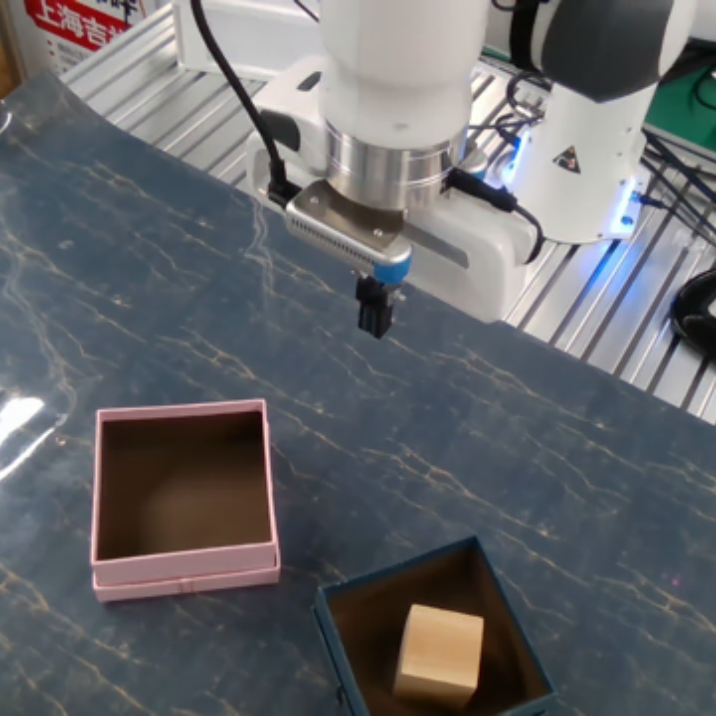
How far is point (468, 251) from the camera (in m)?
0.54
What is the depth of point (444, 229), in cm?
54.1
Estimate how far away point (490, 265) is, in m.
0.54
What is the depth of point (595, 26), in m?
0.46
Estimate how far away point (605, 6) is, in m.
0.46
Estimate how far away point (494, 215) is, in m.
0.53
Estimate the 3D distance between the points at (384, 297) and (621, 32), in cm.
25.1
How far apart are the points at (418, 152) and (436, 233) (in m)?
0.07
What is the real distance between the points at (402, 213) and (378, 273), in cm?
10.0
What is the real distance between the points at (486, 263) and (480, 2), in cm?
15.6
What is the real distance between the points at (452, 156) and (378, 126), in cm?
5.3
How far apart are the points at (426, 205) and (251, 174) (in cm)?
13.4
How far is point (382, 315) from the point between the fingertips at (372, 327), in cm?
2.9
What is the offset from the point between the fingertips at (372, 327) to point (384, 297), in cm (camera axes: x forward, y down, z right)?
-4.9, -1.9, 1.2
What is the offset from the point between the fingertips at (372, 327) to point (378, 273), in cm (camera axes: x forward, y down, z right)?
-4.3, -3.7, 0.7
